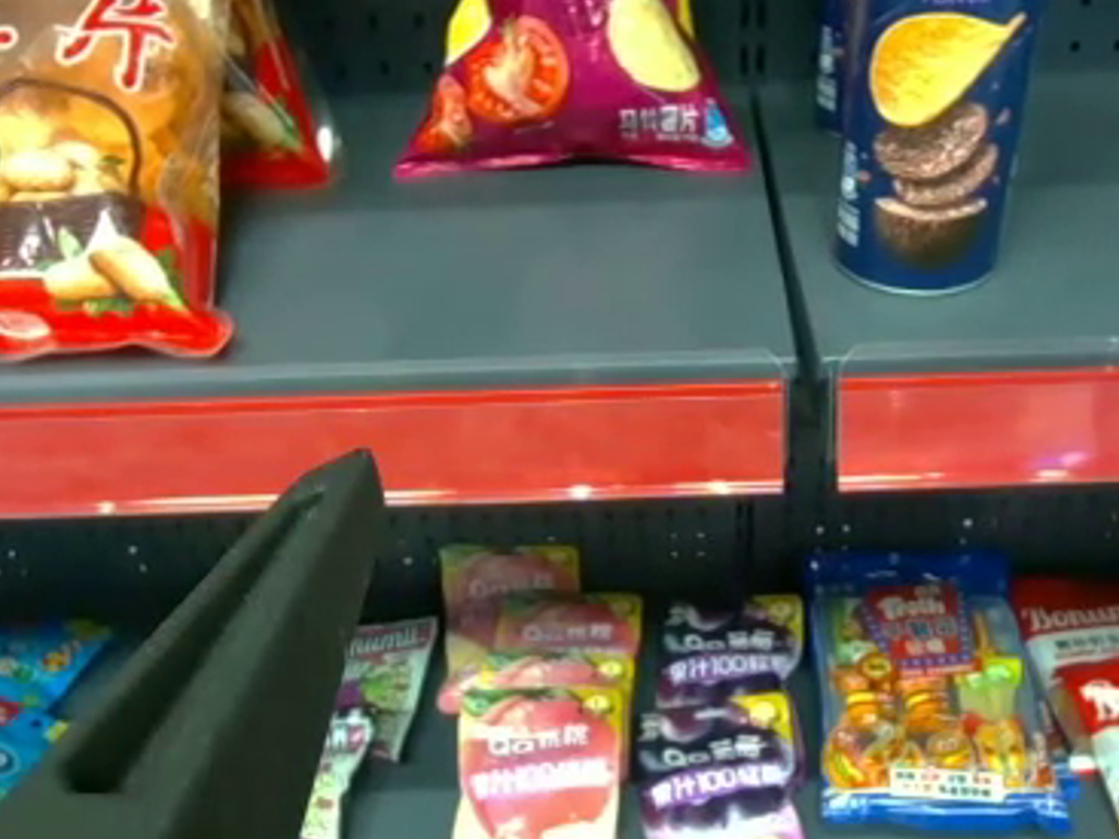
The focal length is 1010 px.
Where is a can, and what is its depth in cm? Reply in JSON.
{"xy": [940, 19], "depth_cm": 32.7}
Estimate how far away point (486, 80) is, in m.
0.452
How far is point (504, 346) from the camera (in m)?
0.356
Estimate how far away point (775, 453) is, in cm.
35.4
